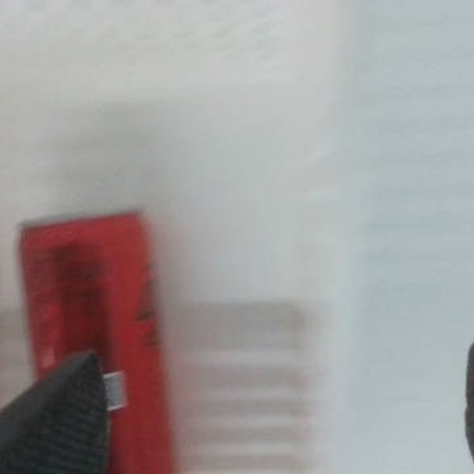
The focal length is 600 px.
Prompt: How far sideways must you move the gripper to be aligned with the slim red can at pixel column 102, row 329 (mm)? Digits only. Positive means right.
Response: -69

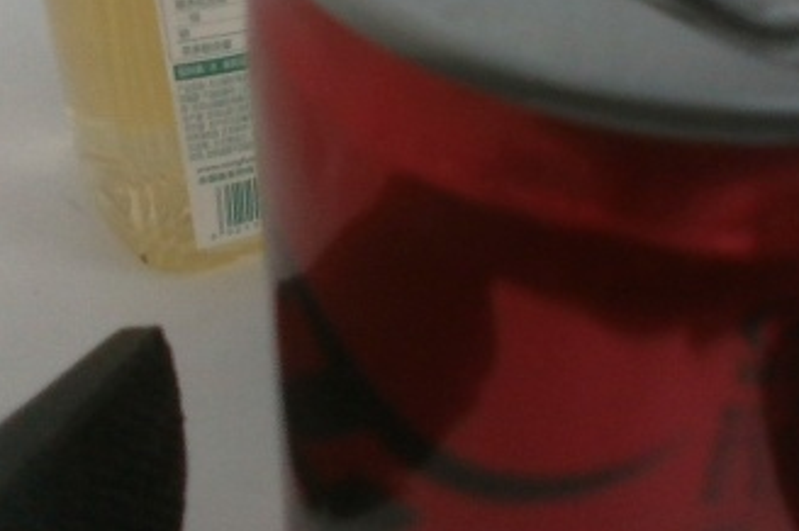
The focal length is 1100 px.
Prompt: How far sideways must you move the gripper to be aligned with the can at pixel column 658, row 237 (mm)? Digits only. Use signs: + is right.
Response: +30

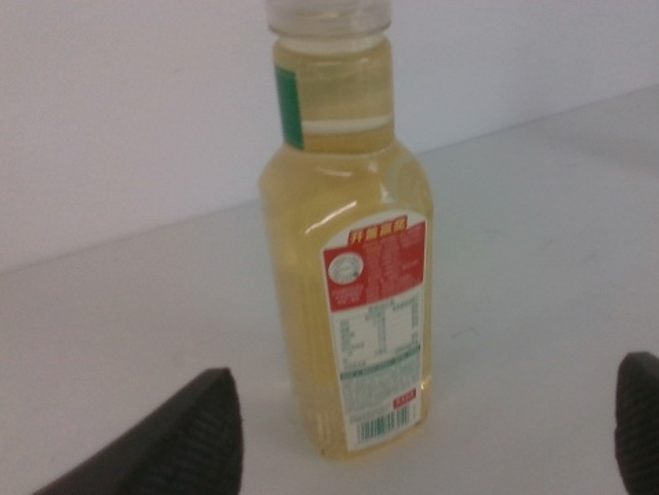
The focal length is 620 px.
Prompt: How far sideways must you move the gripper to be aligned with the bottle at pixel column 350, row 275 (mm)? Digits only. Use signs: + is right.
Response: -27

